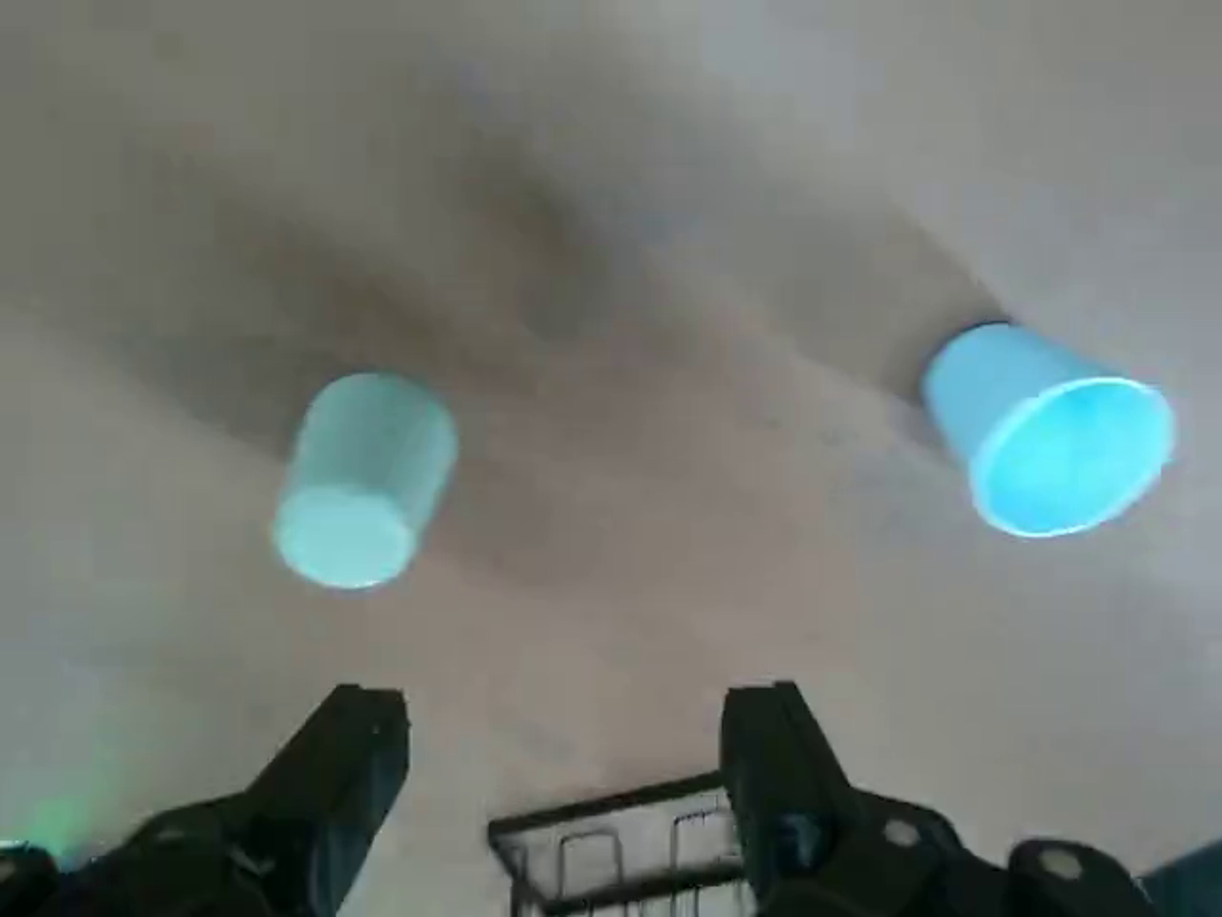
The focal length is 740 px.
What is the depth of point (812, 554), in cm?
42.4
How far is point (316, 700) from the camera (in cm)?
47.1
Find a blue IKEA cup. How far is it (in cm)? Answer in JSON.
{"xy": [1058, 438], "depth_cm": 33.6}
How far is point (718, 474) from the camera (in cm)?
39.3
